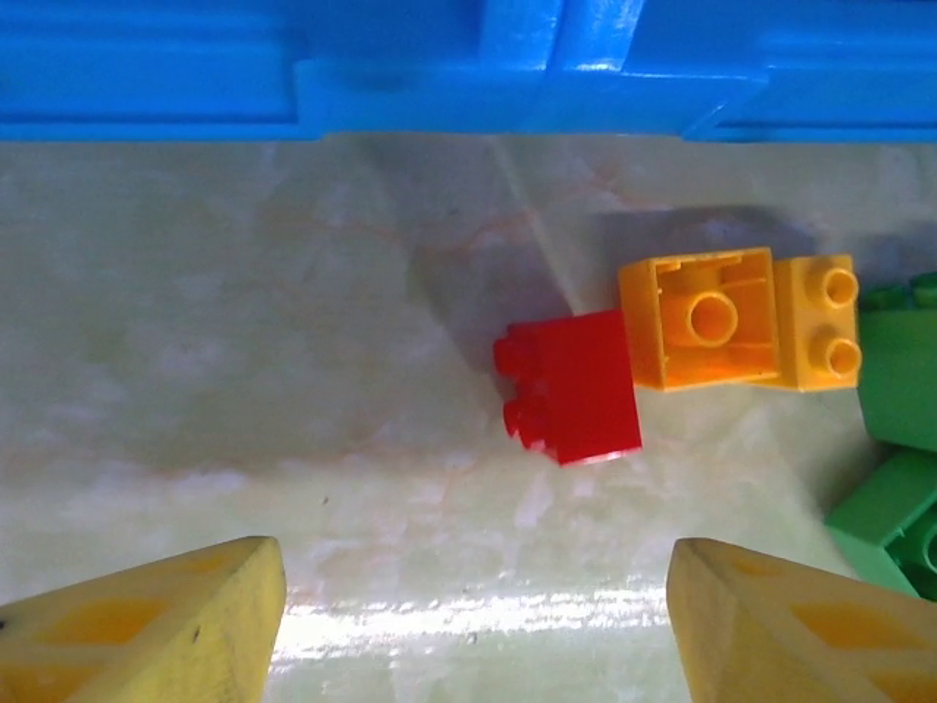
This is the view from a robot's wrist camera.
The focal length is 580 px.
<question>How far off is the green lego located at (883, 527) from whoever took this picture (metres)?</question>
<answer>0.149</answer>
<question>Can you estimate how wide the red lego located at (574, 410) actually is (metres)?</question>
<answer>0.027</answer>
<question>Find the depth of the red lego located at (574, 410). In metres, please.</question>
<answer>0.123</answer>
